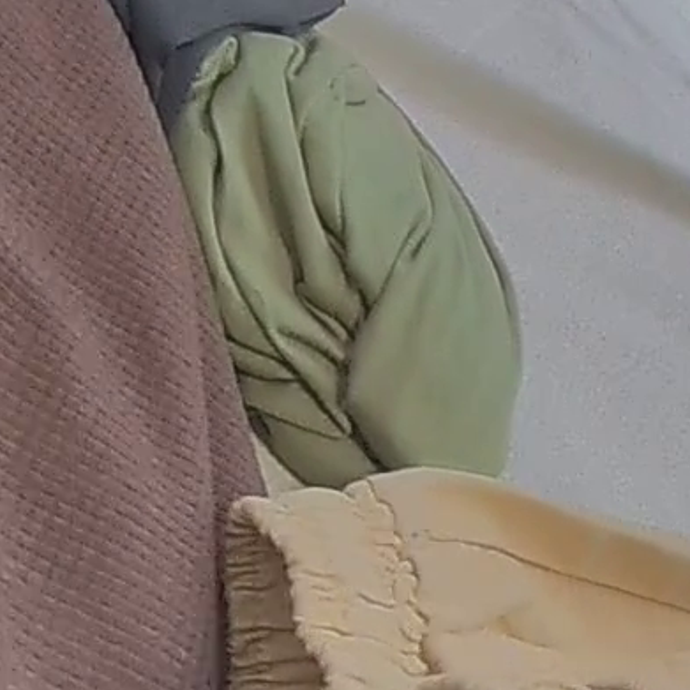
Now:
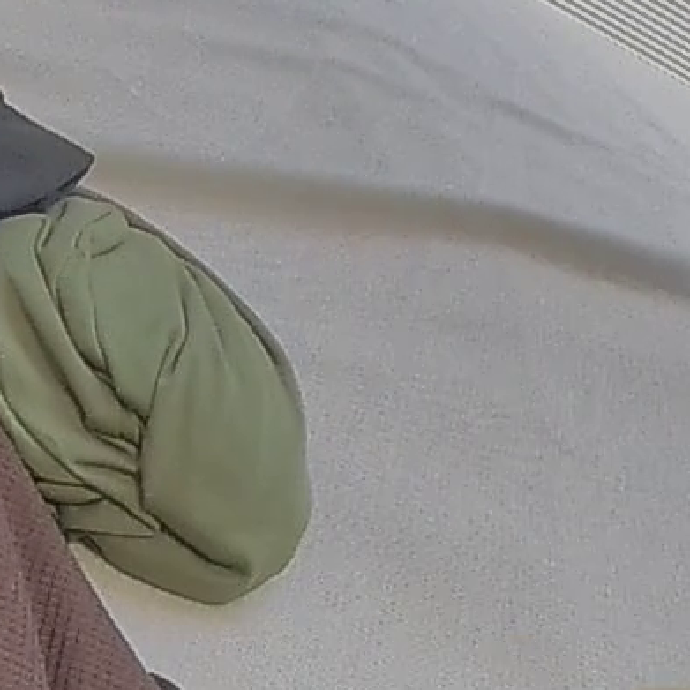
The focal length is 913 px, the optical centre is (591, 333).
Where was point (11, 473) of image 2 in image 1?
[208, 323]
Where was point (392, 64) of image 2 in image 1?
[603, 11]
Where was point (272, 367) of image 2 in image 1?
[499, 287]
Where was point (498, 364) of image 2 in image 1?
[680, 348]
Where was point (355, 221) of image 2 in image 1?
[563, 157]
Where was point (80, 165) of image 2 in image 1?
[329, 3]
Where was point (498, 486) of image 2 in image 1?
[671, 479]
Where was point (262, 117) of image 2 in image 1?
[484, 21]
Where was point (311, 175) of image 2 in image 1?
[528, 96]
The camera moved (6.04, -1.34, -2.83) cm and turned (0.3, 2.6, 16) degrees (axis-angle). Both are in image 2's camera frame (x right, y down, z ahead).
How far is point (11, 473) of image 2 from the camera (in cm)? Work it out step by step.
In image 1: (208, 323)
Lens distortion: too large to triangulate
Depth by eye ≈ 20.0 cm
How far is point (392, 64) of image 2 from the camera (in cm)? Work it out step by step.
In image 1: (603, 11)
Lens distortion: too large to triangulate
Depth by eye ≈ 60.3 cm
